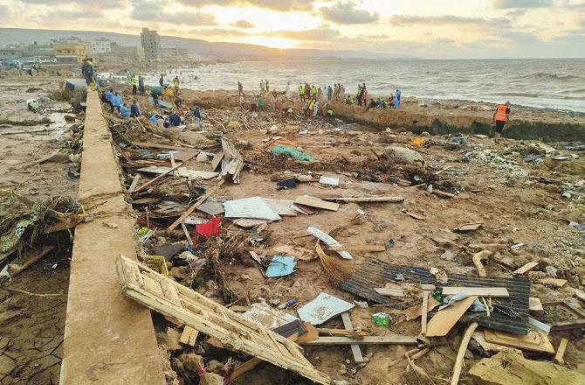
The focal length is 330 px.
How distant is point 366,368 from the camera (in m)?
3.53

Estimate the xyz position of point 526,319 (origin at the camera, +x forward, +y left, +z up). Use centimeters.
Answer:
(389, -276, -150)

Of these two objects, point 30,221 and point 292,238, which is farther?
point 292,238

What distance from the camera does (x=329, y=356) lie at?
3664 mm

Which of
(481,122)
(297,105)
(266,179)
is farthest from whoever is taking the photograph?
(297,105)

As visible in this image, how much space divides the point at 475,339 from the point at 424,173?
6.47 meters

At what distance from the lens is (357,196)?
832cm

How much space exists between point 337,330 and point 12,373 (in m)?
3.16

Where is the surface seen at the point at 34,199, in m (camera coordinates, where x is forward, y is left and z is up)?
(6.29, 4.94, -0.13)

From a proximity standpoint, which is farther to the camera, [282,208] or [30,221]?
[282,208]

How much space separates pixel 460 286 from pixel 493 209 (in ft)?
14.1

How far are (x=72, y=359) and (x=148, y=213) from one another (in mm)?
4096

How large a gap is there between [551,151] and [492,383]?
12.7 m

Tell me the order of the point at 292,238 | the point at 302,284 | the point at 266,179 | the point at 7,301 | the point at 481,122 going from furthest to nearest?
the point at 481,122, the point at 266,179, the point at 292,238, the point at 302,284, the point at 7,301

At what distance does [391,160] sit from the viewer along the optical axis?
11.2m

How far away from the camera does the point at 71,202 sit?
4191mm

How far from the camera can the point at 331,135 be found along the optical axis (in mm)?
16469

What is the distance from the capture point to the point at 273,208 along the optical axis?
7.37m

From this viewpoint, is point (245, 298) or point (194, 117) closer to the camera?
point (245, 298)

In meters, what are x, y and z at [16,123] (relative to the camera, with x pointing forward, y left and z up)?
(12.53, 10.53, 2.61)

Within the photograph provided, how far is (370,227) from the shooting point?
6.75 metres

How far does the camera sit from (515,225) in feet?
23.4

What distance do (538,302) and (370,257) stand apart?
234 cm
